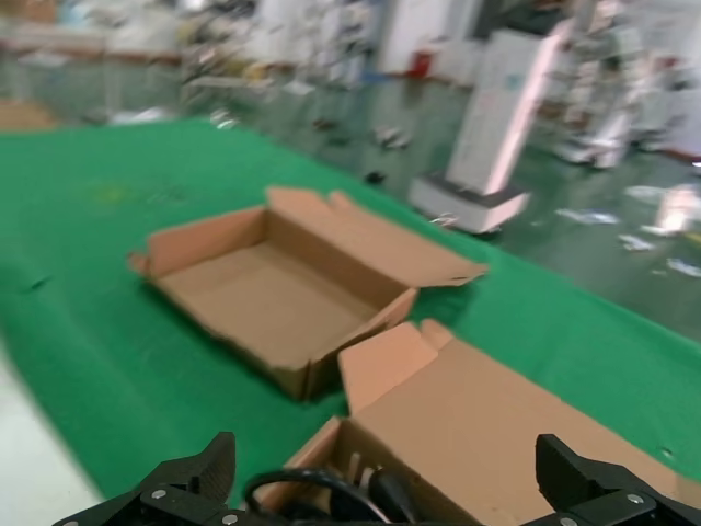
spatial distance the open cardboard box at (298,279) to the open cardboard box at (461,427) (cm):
27.8
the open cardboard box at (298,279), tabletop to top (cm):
5.2
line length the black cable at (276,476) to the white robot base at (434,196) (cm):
228.9
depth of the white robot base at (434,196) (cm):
242.5
